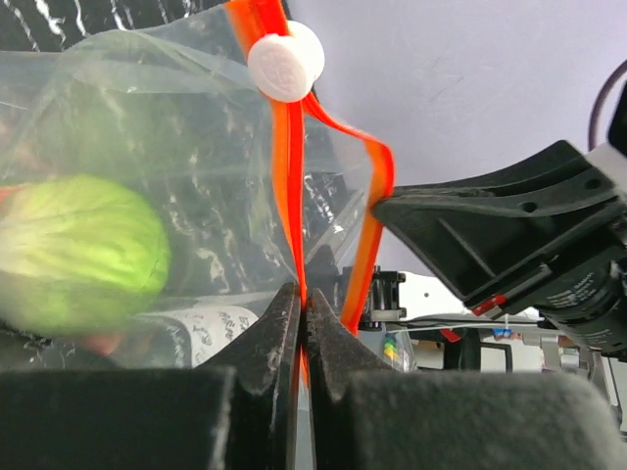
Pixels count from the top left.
| closer to camera (the spot at pixel column 611, row 442 vs the spot at pixel column 398, row 77) | the spot at pixel column 611, row 442 |
| est. distance the spot at pixel column 398, row 77 to the spot at pixel column 361, row 262 | 53.6 cm |
| depth to the spot at pixel column 478, row 147 | 70.6 cm |
| farthest of the spot at pixel column 405, row 150 and the spot at pixel column 552, row 138 | the spot at pixel column 405, row 150 |
| measured depth of the spot at pixel column 619, row 199 | 21.7 cm |
| the spot at pixel column 361, row 262 camera depth | 25.3 cm |
| range the spot at pixel column 405, row 150 to the spot at pixel column 611, row 442 | 75.8 cm |
